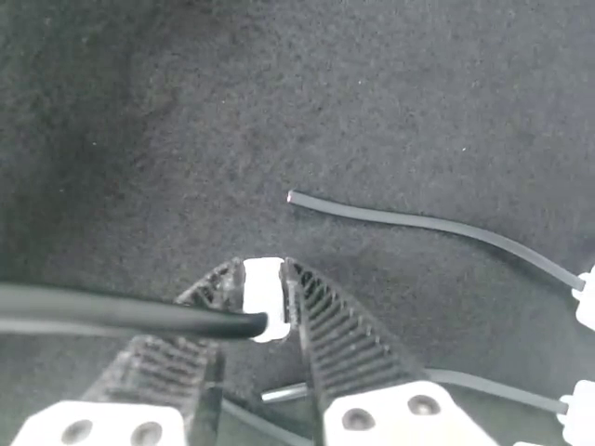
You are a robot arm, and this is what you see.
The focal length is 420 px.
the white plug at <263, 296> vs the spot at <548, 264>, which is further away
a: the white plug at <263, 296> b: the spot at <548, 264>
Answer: b
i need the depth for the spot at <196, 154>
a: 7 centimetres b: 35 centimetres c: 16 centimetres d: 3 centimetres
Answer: c
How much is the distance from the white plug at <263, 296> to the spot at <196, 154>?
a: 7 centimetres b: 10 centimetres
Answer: a
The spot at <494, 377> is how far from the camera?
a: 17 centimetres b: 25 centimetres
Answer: a
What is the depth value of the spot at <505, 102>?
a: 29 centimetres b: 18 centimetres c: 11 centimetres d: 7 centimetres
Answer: b
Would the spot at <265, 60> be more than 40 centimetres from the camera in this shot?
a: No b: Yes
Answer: a
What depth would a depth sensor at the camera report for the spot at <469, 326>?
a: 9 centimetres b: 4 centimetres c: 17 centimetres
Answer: c
